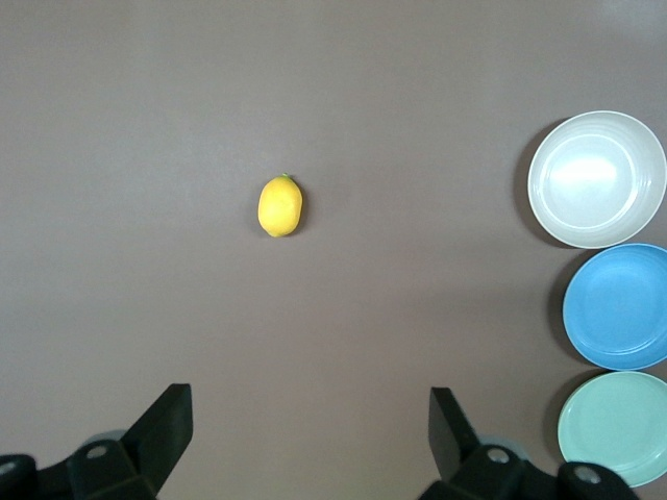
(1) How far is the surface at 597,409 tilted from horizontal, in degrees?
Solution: 1
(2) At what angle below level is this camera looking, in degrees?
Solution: 83
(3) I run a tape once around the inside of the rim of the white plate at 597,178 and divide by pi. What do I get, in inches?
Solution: 7.2
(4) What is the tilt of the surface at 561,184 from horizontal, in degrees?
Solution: 1
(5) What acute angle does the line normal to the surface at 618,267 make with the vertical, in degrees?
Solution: 5
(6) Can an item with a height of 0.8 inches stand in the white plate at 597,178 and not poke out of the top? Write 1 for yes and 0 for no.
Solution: 0
